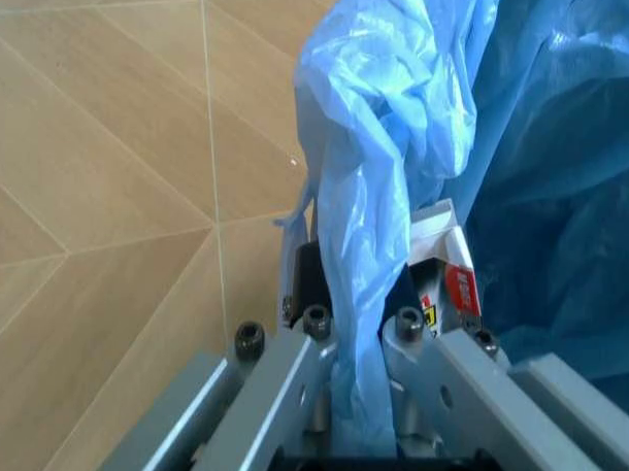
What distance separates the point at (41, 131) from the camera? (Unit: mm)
I'd estimate 529 mm.

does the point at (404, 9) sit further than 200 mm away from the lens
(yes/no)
no

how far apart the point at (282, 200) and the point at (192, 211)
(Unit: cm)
Around 13.5 cm.

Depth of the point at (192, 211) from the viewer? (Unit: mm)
502 mm from the camera.

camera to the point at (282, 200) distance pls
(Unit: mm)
About 521 mm.

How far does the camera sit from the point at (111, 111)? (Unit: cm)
55.3 cm.

